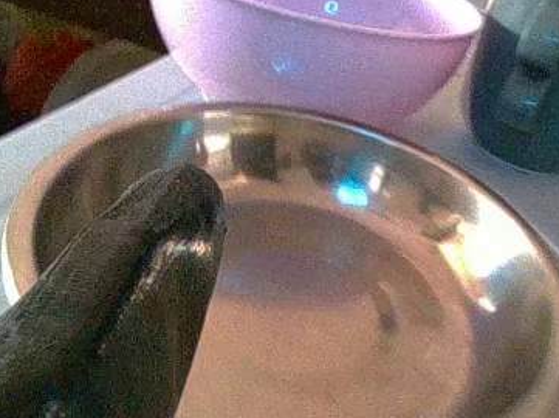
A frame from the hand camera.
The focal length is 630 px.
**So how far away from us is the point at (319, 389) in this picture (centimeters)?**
16

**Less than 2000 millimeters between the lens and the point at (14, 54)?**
Yes

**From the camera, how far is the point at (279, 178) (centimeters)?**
22

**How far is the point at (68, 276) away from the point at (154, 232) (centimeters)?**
1

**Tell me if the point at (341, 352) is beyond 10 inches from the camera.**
No

